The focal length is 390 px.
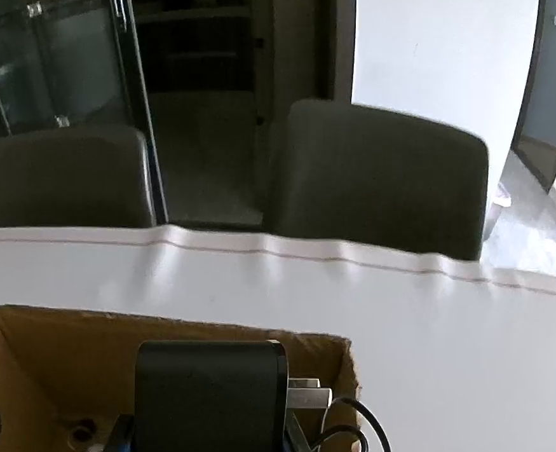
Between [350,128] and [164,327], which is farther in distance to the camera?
[350,128]

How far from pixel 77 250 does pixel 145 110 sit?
1.029 metres

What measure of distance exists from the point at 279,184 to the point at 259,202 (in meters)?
1.155

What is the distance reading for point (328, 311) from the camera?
0.418 meters

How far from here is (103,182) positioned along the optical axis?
0.544 m

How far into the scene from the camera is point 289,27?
1297mm

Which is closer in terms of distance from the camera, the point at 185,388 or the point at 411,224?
the point at 185,388

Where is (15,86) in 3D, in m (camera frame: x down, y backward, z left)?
(-0.656, -1.299, 1.021)

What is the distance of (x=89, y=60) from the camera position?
125.8 cm

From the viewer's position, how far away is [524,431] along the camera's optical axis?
0.305 metres

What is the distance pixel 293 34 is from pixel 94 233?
43.86 inches

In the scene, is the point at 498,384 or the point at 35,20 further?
the point at 35,20

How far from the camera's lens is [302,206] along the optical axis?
2.226ft

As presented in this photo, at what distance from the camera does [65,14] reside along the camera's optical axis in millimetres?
1142

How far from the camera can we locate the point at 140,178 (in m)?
0.539

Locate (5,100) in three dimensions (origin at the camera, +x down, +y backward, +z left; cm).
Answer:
(-61.8, -132.9, 109.8)

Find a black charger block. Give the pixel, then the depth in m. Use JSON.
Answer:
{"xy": [209, 426], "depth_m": 0.091}

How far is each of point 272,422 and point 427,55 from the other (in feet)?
4.213
